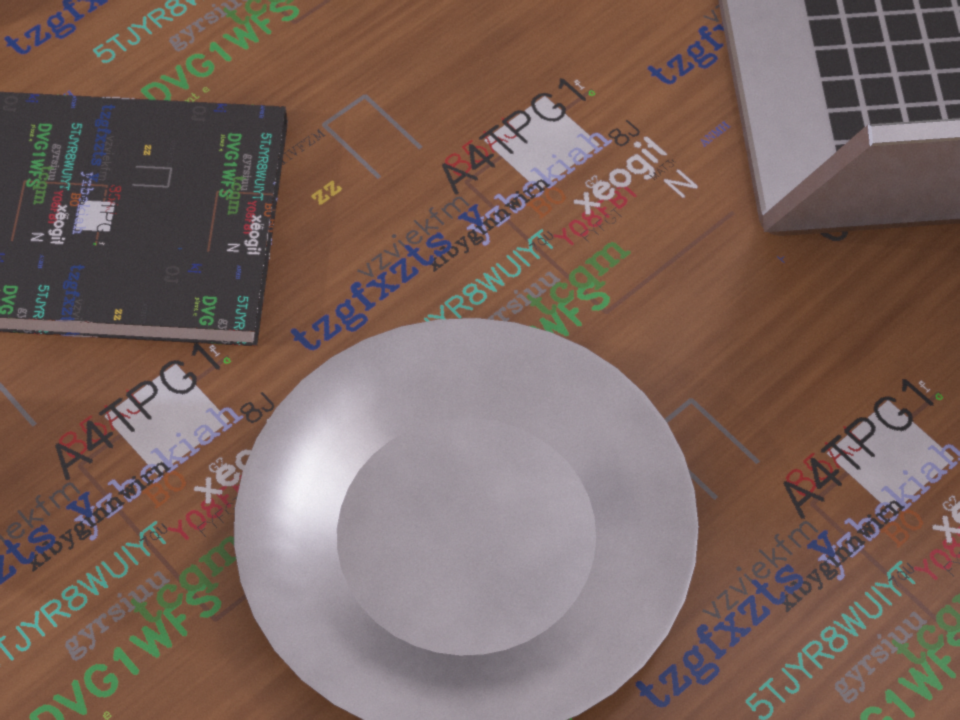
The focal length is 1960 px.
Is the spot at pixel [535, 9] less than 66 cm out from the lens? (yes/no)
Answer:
No.
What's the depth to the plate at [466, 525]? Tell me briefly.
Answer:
The plate at [466, 525] is at a depth of 84.6 cm.
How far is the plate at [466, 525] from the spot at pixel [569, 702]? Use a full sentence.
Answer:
Measured point to point, the plate at [466, 525] and the spot at pixel [569, 702] are 9.6 cm apart.
